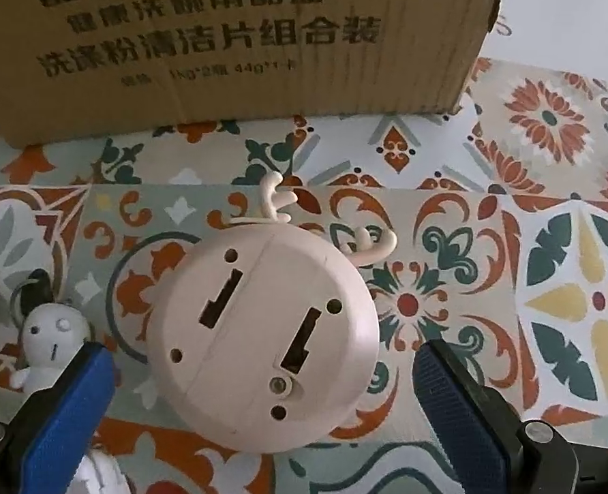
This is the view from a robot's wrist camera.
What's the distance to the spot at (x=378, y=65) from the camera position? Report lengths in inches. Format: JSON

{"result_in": 6.1}

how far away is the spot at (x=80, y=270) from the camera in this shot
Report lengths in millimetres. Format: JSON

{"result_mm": 158}

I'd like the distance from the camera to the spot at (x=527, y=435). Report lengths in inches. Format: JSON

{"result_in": 2.8}

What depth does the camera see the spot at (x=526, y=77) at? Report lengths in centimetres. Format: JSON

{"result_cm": 20.2}

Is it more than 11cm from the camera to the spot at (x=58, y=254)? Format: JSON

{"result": true}

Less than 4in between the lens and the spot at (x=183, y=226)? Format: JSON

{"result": false}

